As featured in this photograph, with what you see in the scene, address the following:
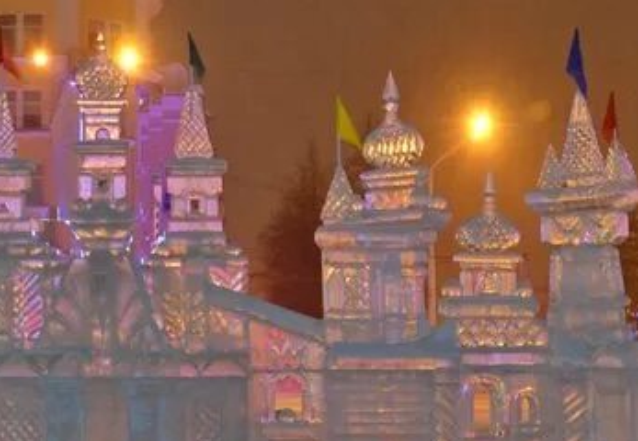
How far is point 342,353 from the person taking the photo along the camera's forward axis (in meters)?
20.4

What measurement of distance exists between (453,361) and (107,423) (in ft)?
12.6

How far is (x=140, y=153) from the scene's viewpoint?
60.0m

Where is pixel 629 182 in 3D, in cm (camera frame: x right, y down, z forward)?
(325, -40, 2010)

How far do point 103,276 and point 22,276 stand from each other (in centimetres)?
115

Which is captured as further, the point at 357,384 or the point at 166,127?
the point at 166,127

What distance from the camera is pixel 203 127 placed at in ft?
83.5

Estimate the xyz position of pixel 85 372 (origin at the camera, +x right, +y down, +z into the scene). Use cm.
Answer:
(-254, 165, 2073)

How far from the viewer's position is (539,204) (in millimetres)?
20390

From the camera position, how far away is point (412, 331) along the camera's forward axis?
23.3 metres

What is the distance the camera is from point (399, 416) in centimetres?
2035

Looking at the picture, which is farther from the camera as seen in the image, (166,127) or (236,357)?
(166,127)

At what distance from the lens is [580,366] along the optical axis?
65.4ft

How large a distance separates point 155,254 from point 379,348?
4.17m

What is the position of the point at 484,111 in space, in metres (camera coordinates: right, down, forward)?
(3.32, -2.20, 38.51)

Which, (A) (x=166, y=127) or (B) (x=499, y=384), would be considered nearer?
(B) (x=499, y=384)

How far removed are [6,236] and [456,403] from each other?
19.9 feet

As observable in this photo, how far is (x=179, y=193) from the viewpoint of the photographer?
975 inches

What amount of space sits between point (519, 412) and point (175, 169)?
6403mm

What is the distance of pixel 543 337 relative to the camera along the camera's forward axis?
20499mm

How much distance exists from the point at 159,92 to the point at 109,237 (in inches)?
1657
